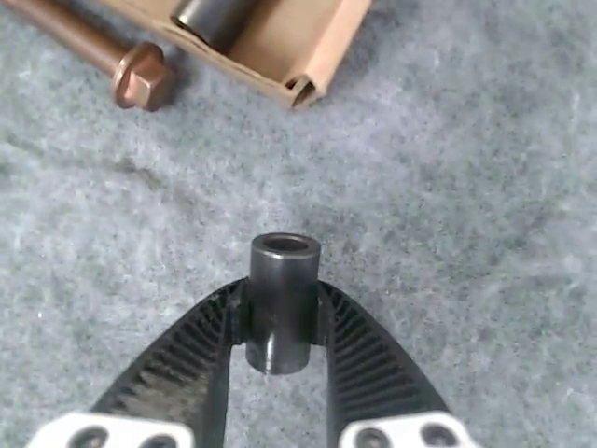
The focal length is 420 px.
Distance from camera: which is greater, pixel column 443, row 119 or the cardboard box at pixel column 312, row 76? Pixel column 443, row 119.
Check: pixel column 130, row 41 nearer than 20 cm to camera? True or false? True.
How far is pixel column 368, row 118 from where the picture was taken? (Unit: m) ~0.137 m.
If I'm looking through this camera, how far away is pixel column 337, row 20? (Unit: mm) ~100 mm.
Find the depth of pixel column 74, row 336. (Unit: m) ~0.134 m.
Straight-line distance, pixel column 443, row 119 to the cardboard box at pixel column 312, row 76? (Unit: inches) ~2.3 in.
